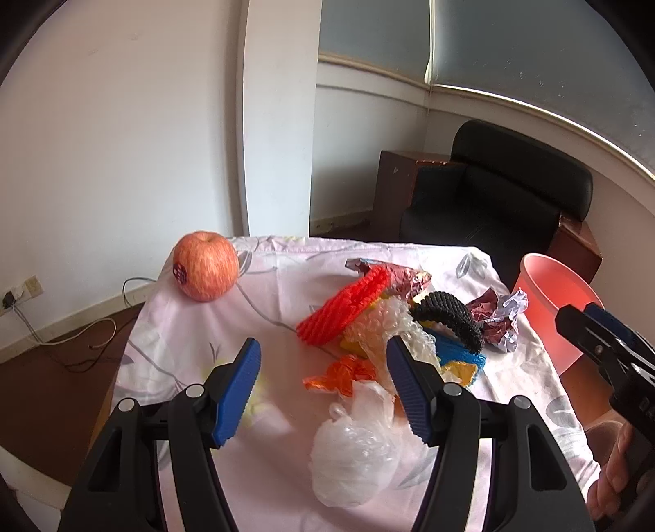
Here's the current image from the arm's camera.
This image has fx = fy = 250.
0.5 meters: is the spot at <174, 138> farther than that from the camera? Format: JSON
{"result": true}
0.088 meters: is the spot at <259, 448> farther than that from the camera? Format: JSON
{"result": true}
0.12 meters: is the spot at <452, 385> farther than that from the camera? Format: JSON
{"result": false}
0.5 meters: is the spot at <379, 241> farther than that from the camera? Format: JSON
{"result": true}
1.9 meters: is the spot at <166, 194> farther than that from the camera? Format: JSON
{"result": false}
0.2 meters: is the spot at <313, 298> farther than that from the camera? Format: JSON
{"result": true}
